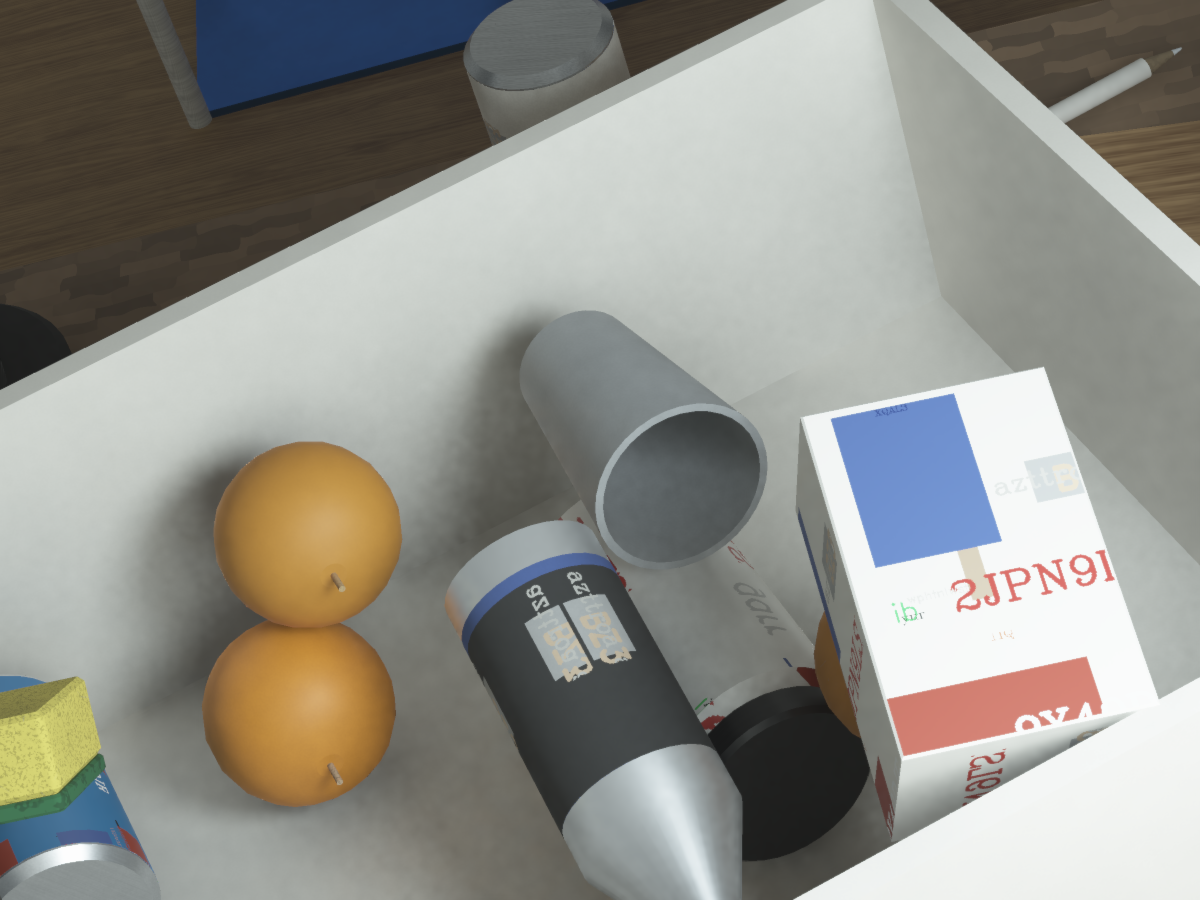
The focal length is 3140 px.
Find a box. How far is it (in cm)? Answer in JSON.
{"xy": [964, 589], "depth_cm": 94.6}
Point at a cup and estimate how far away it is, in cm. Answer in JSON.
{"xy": [667, 467], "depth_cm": 118.1}
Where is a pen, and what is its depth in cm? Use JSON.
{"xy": [1110, 86], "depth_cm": 139.5}
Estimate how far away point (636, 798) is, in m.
1.037
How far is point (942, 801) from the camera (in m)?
0.952
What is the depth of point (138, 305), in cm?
147.3
